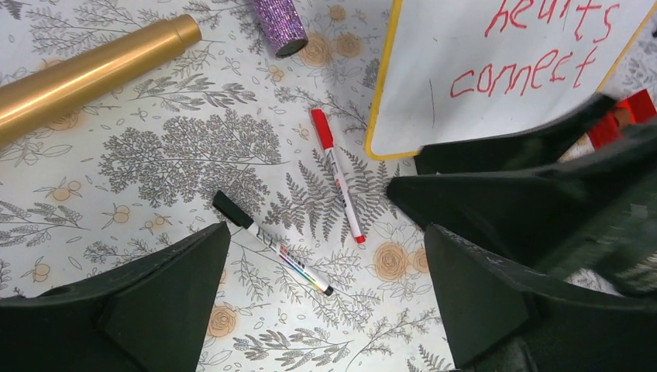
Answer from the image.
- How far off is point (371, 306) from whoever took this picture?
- 33.3 centimeters
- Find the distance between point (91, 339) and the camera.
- 6.4 centimeters
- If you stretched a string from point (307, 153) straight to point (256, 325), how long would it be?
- 16.9 centimeters
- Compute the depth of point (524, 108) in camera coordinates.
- 36.1 centimeters
